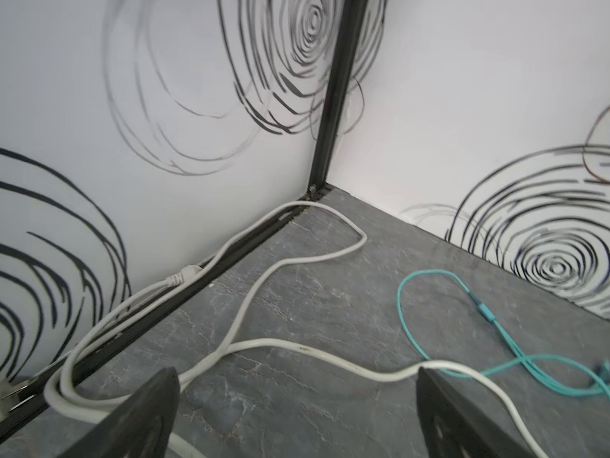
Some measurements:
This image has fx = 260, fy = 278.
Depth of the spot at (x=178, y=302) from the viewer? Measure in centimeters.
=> Depth: 27.7 cm.
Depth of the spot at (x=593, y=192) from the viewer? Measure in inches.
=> Maybe 14.8 in.
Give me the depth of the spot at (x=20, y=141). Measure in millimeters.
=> I'd estimate 164 mm.
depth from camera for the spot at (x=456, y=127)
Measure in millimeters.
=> Somewhere near 434 mm.
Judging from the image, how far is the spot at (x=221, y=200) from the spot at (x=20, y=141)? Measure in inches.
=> ~7.9 in
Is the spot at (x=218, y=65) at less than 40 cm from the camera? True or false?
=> true
